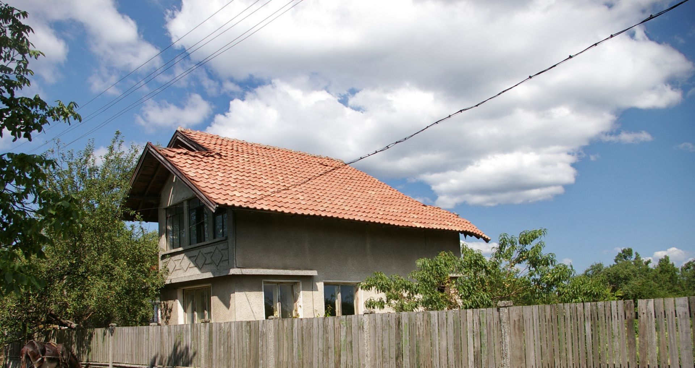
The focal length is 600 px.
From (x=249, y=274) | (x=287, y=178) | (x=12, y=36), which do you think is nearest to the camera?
(x=12, y=36)

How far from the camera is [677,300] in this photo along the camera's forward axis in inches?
223

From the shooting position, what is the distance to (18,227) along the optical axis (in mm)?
8828

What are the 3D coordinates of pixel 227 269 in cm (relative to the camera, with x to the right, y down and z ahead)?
(-283, 202, 1412)

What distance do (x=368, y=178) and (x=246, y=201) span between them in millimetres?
7170

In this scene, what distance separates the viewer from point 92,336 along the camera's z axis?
1488cm

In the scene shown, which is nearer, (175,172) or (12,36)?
(12,36)

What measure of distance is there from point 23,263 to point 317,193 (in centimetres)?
754

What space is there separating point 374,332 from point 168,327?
5.56m

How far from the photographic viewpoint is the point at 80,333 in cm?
1526

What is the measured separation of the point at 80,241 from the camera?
48.4 feet

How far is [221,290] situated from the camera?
14.6 meters

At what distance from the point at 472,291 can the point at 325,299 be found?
5.68 metres

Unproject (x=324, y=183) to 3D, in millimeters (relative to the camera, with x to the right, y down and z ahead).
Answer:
(-700, -27, 17922)

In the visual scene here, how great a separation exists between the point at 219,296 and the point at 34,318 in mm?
4623

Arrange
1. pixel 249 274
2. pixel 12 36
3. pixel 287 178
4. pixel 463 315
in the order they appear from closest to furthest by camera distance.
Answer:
1. pixel 463 315
2. pixel 12 36
3. pixel 249 274
4. pixel 287 178

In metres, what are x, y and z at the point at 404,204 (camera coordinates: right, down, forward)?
(1.80, 0.63, 18.78)

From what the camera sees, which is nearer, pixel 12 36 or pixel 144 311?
pixel 12 36

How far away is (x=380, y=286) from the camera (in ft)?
39.7

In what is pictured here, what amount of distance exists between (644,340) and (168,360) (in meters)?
9.48

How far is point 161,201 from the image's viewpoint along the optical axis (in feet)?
59.7

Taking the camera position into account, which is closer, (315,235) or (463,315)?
(463,315)

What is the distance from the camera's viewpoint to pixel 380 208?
56.9 feet
